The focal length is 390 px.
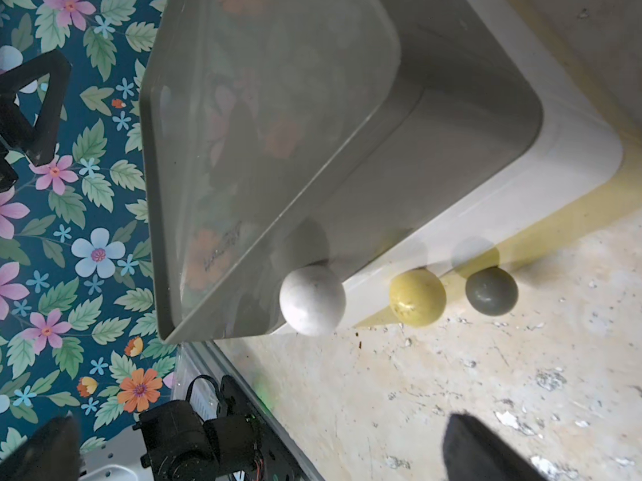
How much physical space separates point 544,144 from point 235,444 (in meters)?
0.475

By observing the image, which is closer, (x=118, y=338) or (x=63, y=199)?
(x=63, y=199)

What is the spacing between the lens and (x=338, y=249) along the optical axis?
0.161m

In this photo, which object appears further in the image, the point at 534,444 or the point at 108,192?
the point at 108,192

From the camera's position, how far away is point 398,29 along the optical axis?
98 mm

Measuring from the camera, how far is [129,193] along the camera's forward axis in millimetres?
646

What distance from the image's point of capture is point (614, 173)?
18.7 cm

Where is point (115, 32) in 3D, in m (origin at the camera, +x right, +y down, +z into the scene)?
(-0.340, -0.324, 0.573)

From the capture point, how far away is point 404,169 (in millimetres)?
124

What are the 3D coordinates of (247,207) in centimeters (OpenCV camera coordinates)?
(-3.1, -1.3, 15.6)

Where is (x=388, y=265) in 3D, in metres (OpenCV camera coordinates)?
(0.031, 0.011, 0.198)

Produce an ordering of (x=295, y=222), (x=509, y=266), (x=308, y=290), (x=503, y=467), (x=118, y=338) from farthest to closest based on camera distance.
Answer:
(x=118, y=338) → (x=509, y=266) → (x=308, y=290) → (x=295, y=222) → (x=503, y=467)

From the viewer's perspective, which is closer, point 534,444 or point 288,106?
point 288,106

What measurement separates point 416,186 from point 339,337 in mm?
302

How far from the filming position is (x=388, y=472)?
0.367m

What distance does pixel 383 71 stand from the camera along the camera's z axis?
99 mm

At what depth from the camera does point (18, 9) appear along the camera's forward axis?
0.486 m

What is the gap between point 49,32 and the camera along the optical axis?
1.695ft

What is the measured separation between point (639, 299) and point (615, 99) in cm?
10.7

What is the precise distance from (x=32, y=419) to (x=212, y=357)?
36.2 cm

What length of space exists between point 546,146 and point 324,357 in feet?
1.095

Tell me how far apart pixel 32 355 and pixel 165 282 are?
0.584 metres

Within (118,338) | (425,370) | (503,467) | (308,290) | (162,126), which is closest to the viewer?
(503,467)
